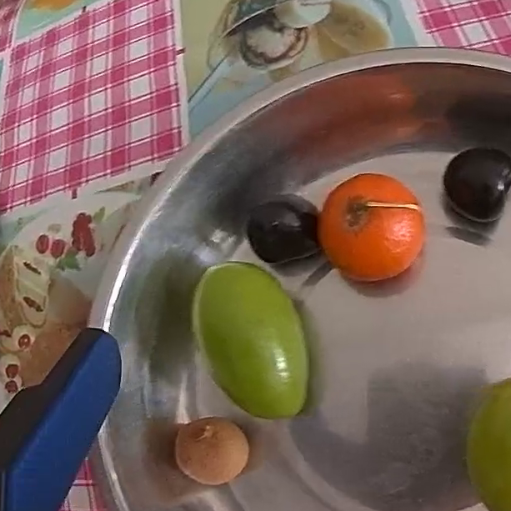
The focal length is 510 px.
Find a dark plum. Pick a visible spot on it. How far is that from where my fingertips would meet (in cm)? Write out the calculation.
Where the fingertips would meet: pixel (319, 333), depth ~ 12.9 cm
Dark plum: pixel (477, 178), depth ~ 17.2 cm
Ahead = object depth - fingertip depth = 17.2 - 12.9 = 4.3 cm
Right of the fingertips ~ 5.5 cm
Down from the fingertips ~ -4.1 cm
Total distance = sqrt(ahead**2 + right**2 + down**2) = sqrt(4.3**2 + 5.5**2 + (-4.1)**2) = 8.1 cm
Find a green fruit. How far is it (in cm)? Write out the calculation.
Location: (245, 321)
Opposite edges: (221, 265), (285, 417)
Span in pixels = sqrt((285 - 221)**2 + (417 - 265)**2) = 165 px
True span ~ 5.5 cm
Distance from the camera = focal length * true span / span in pixels = 510 * 5.5 / 165 = 17.0 cm
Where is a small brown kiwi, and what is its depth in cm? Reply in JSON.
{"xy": [208, 445], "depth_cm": 15.5}
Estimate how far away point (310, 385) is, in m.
0.175
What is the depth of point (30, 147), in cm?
24.9
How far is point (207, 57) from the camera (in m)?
0.244
